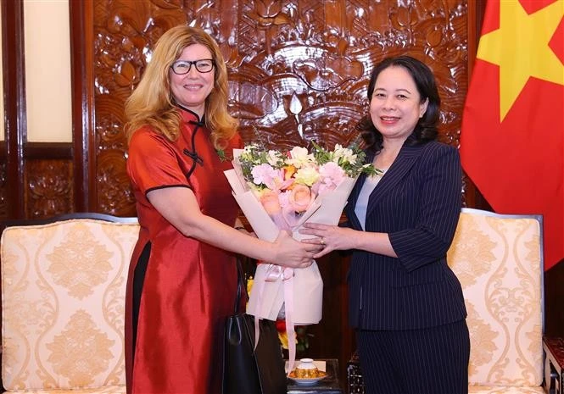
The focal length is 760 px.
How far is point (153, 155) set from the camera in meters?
2.09

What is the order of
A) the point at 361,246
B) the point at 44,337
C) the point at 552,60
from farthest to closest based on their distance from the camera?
the point at 552,60 → the point at 44,337 → the point at 361,246

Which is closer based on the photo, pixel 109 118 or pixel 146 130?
pixel 146 130

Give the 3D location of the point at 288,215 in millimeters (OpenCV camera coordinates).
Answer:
(19, 51, 2086)

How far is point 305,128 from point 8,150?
140cm

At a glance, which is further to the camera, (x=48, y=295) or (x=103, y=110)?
(x=103, y=110)

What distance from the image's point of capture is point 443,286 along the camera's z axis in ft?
7.00

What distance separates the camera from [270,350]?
2.14 metres

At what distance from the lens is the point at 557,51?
3242 mm

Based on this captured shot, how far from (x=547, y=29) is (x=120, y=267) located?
2040mm

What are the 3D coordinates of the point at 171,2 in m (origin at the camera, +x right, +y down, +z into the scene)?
(-0.51, -0.90, 3.55)

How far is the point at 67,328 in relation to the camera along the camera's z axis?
8.95 feet

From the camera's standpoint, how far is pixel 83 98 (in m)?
3.58

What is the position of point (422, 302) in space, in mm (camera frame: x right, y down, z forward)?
(388, 290, 2107)

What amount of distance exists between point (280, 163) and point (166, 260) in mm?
418

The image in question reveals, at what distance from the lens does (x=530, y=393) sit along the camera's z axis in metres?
2.71

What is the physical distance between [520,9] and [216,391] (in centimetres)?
215

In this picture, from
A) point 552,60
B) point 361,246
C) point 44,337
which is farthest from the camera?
point 552,60

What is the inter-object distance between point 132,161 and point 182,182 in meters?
0.17

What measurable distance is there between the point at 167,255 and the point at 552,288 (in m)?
2.13

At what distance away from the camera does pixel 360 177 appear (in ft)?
7.40

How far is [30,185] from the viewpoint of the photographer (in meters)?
3.64

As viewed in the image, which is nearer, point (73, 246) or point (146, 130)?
point (146, 130)
